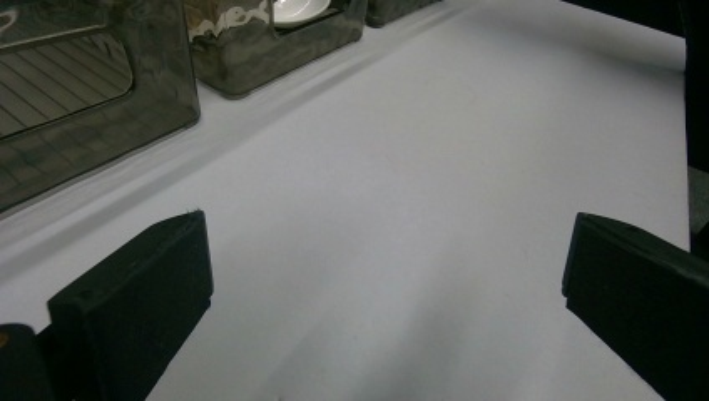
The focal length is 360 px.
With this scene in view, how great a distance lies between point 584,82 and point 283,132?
28.2 cm

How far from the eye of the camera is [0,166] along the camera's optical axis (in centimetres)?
13.9

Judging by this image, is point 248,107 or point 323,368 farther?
point 248,107

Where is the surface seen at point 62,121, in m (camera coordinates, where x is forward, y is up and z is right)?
(0.148, 0.033, -0.120)

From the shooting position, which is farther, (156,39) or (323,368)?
(156,39)

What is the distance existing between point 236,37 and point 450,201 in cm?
15.0

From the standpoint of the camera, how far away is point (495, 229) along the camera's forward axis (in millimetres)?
190

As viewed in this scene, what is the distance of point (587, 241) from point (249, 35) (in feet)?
0.661

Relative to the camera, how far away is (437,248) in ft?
0.575

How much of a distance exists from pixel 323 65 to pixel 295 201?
140mm

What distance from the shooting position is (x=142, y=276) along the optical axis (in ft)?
0.211

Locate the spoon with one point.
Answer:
(298, 7)

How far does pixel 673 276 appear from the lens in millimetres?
63

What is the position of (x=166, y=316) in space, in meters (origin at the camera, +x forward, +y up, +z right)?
(0.072, -0.023, -0.037)

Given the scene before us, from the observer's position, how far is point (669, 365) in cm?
6.6

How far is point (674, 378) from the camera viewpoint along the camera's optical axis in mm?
65

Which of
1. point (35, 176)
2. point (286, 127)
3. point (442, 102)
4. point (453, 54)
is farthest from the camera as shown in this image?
point (453, 54)

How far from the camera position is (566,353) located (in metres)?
0.149
